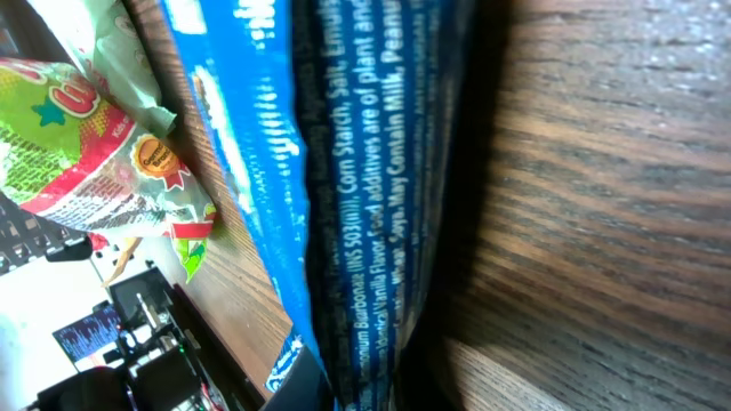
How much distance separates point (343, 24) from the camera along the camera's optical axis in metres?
0.045

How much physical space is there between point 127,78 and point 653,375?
21.8cm

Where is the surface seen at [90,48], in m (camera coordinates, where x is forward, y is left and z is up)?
(0.174, 0.129, 0.074)

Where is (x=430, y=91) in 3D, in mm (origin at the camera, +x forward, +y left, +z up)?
(53, -10, 16)

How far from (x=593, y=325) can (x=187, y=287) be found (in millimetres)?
461

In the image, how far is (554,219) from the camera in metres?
0.063

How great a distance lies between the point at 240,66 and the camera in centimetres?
4.8

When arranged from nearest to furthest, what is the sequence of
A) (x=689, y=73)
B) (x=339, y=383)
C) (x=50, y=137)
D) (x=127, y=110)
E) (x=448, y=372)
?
(x=689, y=73) → (x=339, y=383) → (x=448, y=372) → (x=50, y=137) → (x=127, y=110)

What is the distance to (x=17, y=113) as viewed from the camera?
0.147 metres

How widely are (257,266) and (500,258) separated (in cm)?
15.0

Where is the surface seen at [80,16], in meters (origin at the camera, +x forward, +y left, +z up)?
(0.170, 0.130, 0.087)

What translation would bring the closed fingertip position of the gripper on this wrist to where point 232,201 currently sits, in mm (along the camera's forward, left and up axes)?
(93, 65, 36)

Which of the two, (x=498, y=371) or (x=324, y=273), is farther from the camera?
(x=498, y=371)

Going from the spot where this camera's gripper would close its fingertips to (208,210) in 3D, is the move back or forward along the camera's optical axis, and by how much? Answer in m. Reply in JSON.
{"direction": "forward", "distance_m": 0.111}

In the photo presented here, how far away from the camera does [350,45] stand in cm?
4.6

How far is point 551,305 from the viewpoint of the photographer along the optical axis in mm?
70

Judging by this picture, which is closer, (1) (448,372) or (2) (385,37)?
(2) (385,37)

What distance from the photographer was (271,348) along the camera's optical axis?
248mm

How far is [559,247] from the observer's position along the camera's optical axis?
0.210 ft

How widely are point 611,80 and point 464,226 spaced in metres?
0.038

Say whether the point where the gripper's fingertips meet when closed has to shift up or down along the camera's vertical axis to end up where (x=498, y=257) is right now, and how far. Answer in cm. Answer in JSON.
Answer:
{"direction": "up", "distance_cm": 2.4}

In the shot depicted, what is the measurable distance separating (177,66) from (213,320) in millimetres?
301

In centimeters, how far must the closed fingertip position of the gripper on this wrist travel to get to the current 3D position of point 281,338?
13.8

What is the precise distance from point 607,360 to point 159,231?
0.207m

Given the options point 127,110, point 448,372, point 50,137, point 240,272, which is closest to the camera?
point 448,372

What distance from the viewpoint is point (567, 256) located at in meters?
0.064

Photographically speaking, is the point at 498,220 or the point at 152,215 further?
the point at 152,215
